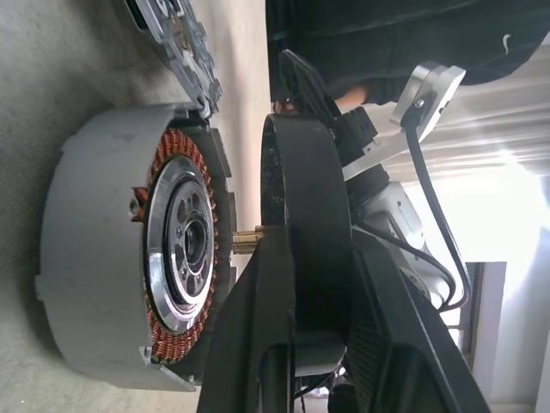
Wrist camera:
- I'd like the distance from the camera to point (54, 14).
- About 0.097m.
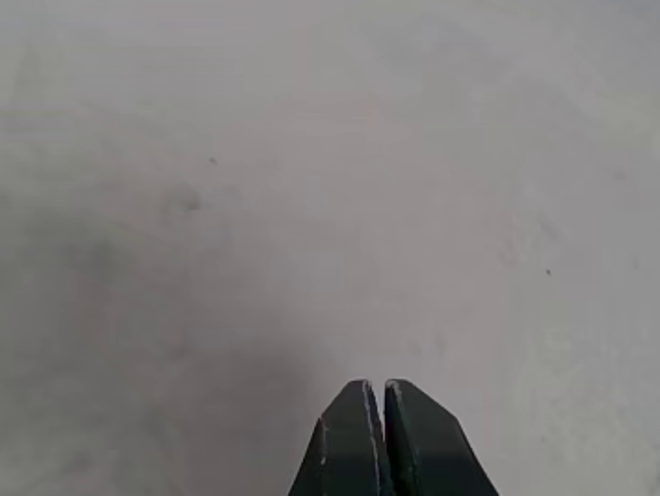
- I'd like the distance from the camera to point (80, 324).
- About 0.136m.
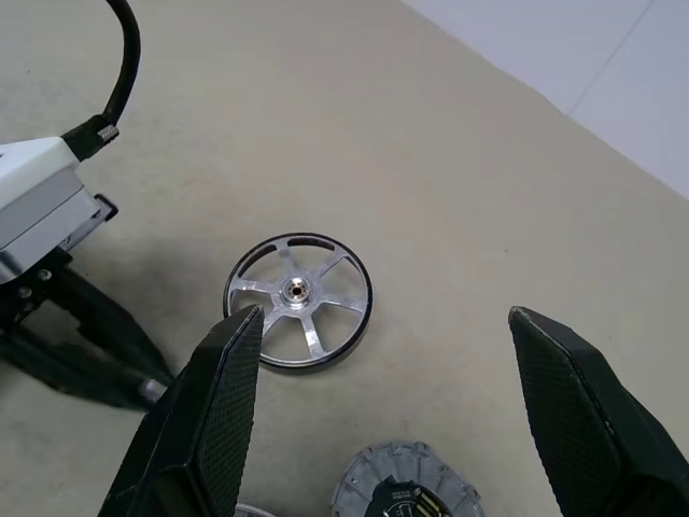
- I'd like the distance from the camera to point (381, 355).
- About 0.252m.
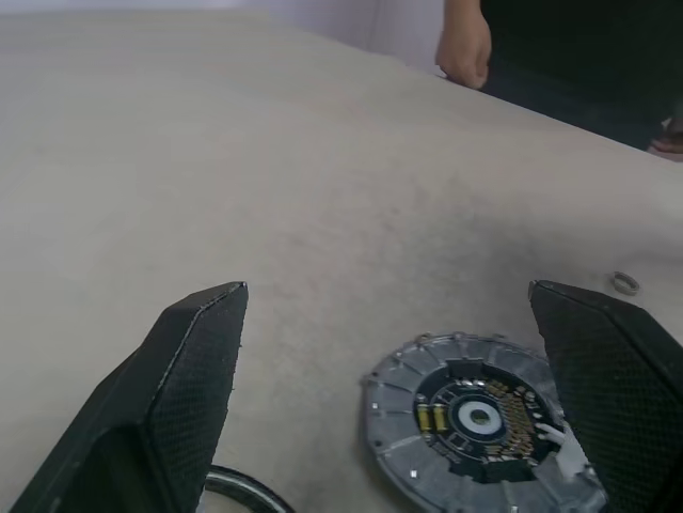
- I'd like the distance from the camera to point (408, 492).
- About 0.128m.
